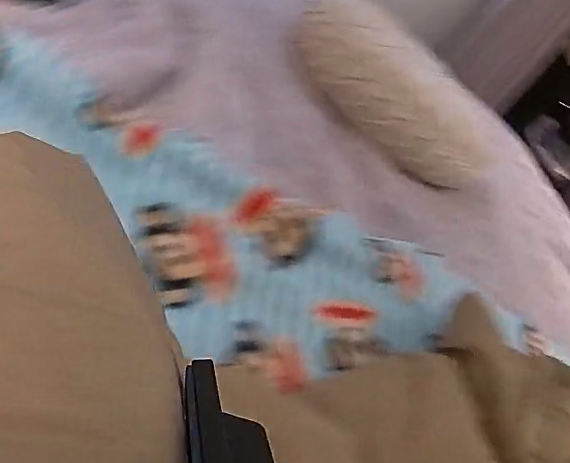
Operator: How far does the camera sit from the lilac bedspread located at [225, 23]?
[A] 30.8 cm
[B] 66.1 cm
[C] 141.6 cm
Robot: B
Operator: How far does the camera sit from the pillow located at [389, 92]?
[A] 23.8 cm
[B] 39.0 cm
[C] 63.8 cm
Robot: C
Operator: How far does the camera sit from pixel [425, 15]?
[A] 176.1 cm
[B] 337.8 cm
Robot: A
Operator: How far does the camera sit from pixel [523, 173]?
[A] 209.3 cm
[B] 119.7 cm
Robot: B
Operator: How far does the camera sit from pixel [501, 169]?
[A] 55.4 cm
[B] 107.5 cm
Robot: B
